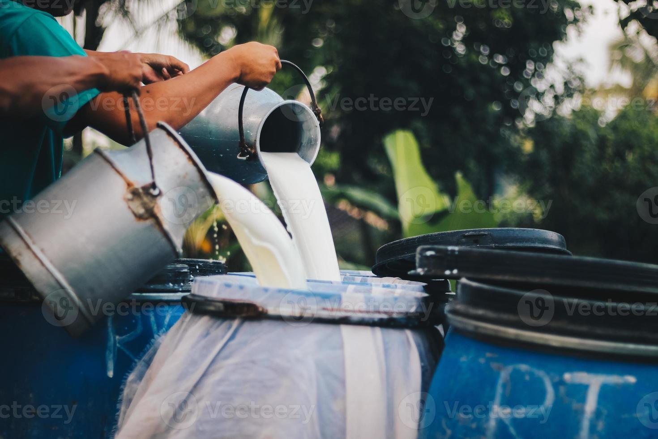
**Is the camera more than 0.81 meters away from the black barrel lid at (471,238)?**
yes

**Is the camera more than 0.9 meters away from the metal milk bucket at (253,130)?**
yes

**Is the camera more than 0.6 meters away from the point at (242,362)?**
yes

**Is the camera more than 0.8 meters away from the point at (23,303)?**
yes

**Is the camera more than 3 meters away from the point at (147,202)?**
no

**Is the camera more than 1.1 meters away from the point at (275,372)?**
yes

